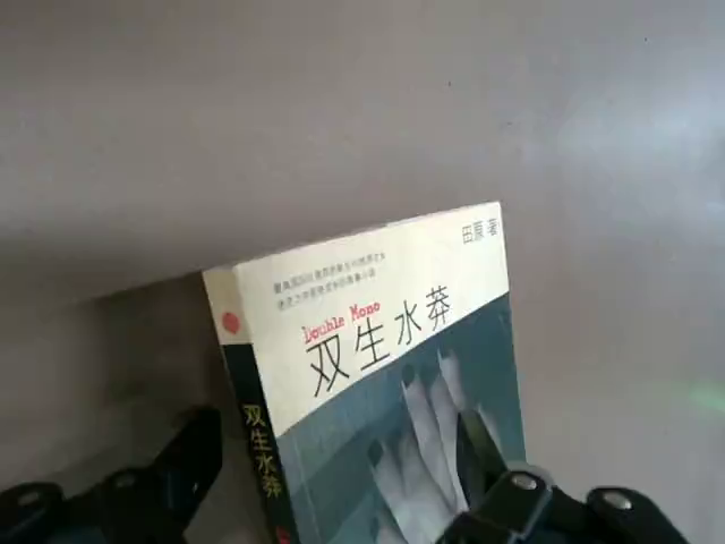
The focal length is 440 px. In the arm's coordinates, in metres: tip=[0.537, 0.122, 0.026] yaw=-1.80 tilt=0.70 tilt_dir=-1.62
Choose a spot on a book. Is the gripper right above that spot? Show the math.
Book: pixel (366, 342)
Where the gripper would land: (341, 420)
Gap right in the image: about 0.008 m
Gap up in the image: about 0.028 m
Image right, in the arm's axes = (cos(yaw), sin(yaw)) = (cos(-1.80), sin(-1.80)) = (-0.227, -0.974)
Image up, in the arm's axes = (-sin(yaw), cos(yaw)) = (0.974, -0.227)
Move = gap right * image right + gap up * image up = 0.008 * (-0.227, -0.974) + 0.028 * (0.974, -0.227) = (0.025, -0.014) m
Target = tip + move = (0.537, 0.122) + (0.025, -0.014) = (0.562, 0.108) m
Length of the move = sqrt(0.025^2 + (-0.014)^2) = 0.029 m
Lined up (within 0.02 m)? 0.029 >= 0.02, so no
